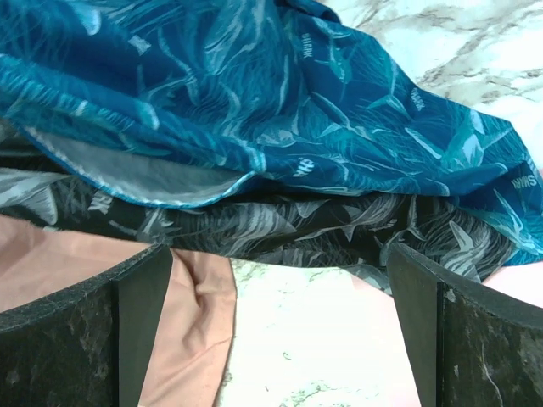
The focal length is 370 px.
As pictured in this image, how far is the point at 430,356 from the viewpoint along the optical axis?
0.102m

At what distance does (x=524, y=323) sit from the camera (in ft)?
0.210

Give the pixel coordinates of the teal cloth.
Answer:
(271, 93)

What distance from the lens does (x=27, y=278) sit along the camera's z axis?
440 millimetres

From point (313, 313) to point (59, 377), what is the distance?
1.104 feet

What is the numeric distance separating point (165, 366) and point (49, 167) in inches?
14.35

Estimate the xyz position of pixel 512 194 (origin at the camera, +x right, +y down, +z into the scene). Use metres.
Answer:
(0.190, -0.007, 0.277)

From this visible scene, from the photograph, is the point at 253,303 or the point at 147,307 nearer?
the point at 147,307

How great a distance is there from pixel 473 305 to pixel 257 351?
0.384 m

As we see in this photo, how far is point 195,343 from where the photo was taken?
472mm

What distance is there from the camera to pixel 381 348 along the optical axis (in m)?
0.342

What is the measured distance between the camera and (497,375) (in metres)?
0.068

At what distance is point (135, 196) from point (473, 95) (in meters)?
0.315

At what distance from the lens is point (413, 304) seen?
116mm

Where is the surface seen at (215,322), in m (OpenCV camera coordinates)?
(-0.071, 0.151, 0.469)

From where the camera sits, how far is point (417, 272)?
0.112m

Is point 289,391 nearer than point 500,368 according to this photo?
No
